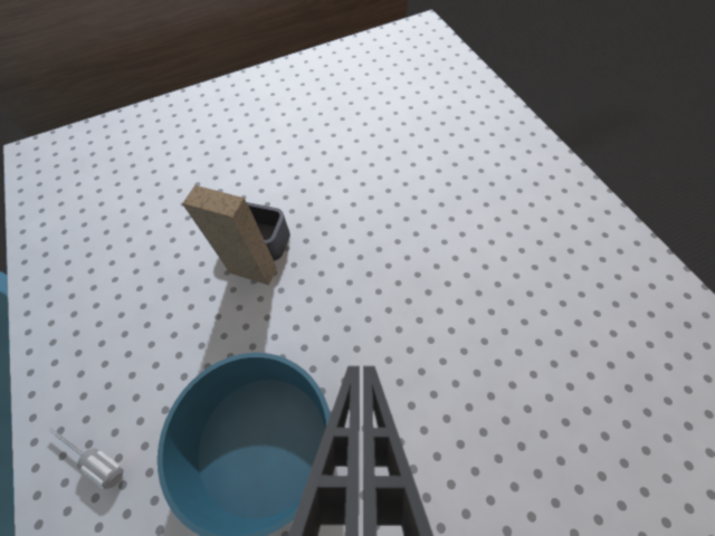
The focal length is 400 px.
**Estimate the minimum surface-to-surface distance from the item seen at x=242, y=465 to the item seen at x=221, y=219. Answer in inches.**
4.1

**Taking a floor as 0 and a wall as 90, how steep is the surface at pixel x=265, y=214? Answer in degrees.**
90

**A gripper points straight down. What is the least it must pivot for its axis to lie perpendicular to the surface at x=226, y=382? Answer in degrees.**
80

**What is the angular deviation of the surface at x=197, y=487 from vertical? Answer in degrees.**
13

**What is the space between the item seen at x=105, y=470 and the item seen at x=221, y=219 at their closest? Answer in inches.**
9.0

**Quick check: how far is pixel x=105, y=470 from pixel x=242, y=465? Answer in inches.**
5.1

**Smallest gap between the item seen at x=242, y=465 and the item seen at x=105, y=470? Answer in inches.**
2.5

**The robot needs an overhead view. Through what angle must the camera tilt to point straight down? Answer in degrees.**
29

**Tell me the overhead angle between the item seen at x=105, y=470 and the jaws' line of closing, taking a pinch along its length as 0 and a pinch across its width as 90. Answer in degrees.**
29

